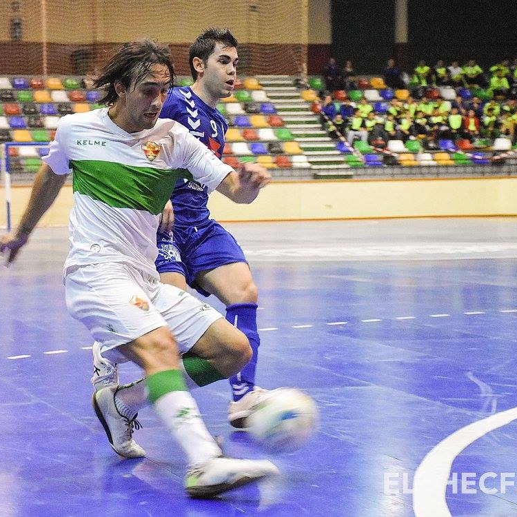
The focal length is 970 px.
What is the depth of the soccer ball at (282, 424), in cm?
402.7
